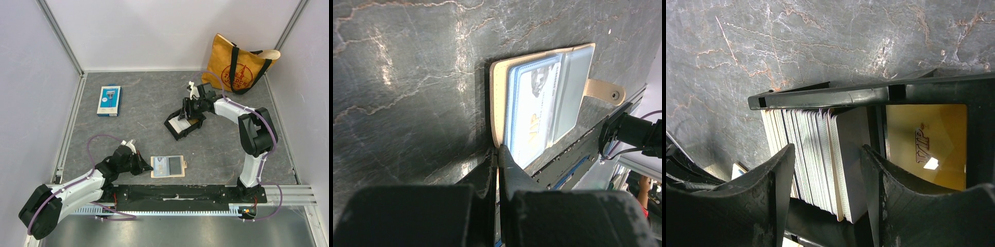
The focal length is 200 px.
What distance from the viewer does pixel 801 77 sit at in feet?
0.698

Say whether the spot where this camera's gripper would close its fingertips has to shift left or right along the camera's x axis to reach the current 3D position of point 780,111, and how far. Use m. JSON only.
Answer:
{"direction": "left", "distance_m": 0.037}

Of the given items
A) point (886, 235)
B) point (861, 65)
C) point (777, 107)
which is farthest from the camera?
point (861, 65)

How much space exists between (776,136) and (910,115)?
0.361ft

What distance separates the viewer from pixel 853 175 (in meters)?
0.148

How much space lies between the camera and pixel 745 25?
0.236 metres

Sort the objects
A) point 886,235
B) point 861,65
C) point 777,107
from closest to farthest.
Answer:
point 886,235
point 777,107
point 861,65

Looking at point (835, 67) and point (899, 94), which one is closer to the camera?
point (899, 94)

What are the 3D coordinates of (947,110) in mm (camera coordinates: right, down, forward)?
(82, -9, 138)

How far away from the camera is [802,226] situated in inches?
6.47

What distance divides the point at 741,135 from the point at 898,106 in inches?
9.72

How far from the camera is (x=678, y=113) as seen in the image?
0.428 m

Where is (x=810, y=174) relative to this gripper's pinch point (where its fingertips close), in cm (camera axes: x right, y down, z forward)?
(-1.3, 2.3, 1.3)

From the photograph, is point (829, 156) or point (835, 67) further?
point (835, 67)

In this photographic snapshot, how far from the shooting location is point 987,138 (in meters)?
0.073

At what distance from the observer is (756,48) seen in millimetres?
238

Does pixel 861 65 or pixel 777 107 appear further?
pixel 861 65

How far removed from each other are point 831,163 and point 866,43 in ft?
0.331

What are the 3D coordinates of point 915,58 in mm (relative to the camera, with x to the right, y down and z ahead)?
(63, -49, 148)

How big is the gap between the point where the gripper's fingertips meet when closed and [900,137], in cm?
6.1

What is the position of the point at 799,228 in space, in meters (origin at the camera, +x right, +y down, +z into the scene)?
(-0.025, 0.085, 0.163)

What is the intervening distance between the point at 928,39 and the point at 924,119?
5.6cm

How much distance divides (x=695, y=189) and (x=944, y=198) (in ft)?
1.275

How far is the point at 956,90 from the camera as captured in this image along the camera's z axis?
2.88 inches

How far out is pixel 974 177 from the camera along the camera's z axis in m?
0.081

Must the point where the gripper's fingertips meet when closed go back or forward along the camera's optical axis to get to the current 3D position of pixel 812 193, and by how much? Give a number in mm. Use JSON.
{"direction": "forward", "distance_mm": 19}

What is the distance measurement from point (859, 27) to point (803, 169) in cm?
12.5
